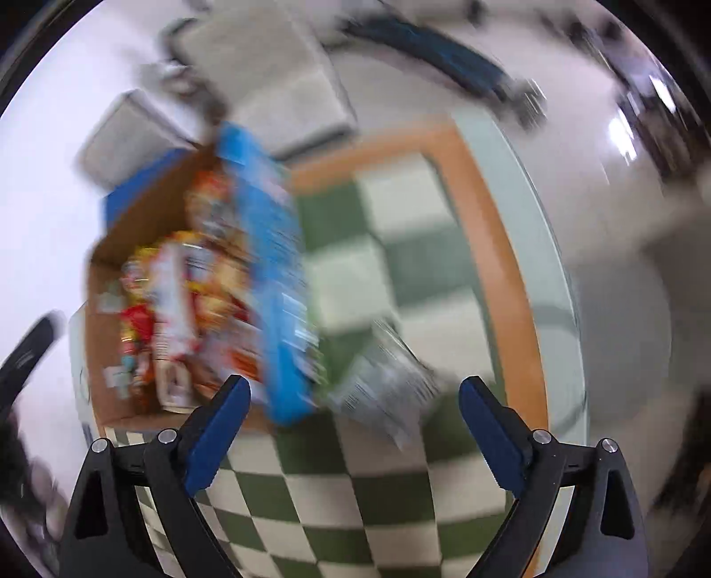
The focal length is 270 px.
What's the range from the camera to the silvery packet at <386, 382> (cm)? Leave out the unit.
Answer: 24.4
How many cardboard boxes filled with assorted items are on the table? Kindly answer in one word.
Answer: One
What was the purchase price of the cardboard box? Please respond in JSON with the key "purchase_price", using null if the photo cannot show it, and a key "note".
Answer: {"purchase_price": null, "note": "The photo does not show what the box cost."}
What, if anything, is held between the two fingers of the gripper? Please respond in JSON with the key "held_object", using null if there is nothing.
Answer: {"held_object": null}
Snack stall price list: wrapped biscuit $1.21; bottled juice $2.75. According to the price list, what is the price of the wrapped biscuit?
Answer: The wrapped biscuit is priced at $1.21.
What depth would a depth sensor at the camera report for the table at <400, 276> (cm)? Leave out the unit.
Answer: 26.0
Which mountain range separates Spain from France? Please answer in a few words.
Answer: The Pyrenees
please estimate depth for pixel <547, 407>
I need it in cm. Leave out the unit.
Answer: 20.3
